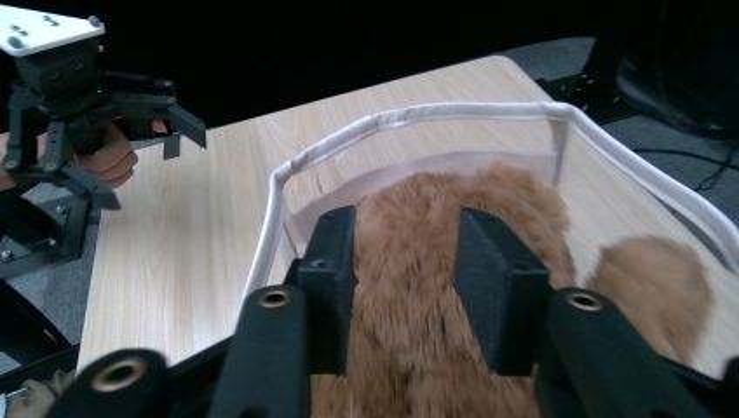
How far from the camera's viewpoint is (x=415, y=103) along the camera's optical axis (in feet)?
1.76

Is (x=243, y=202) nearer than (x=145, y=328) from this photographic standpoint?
No

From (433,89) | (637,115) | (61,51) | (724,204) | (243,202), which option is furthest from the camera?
(637,115)

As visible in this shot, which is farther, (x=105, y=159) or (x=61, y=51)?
(x=105, y=159)

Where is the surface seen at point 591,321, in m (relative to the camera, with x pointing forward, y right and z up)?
(0.064, 0.038, -0.019)

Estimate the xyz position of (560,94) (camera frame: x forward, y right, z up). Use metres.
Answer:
(1.486, 0.753, 0.450)

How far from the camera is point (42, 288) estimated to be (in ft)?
3.86

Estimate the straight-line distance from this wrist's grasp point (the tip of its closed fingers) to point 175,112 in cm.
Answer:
30.1

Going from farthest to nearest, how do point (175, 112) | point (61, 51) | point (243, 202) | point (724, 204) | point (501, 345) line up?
point (724, 204) > point (243, 202) > point (175, 112) > point (61, 51) > point (501, 345)

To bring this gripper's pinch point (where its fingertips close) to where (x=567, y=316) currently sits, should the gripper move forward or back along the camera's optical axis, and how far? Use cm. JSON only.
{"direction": "back", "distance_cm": 4.7}

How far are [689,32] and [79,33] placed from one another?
5.469 feet

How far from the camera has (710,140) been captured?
4.391 ft

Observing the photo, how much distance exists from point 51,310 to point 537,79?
75.80 inches

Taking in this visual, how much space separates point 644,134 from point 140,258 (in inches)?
63.79

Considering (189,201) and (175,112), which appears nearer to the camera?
(175,112)

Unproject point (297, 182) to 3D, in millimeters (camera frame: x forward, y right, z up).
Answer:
(463, -88, 33)

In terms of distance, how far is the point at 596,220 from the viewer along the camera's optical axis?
395 mm

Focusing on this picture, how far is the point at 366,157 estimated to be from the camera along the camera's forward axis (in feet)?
1.57

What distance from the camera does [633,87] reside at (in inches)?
57.49

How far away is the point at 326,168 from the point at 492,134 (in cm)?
21.6

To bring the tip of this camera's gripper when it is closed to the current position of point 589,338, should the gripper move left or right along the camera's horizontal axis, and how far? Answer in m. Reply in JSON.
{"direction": "right", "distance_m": 0.026}

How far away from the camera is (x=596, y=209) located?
1.324 ft

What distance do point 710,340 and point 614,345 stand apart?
0.37m

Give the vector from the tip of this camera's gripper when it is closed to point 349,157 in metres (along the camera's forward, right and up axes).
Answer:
(0.368, -0.034, 0.072)

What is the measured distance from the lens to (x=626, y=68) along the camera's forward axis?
5.014 feet

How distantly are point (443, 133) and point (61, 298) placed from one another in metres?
1.28

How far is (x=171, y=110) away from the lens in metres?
0.34
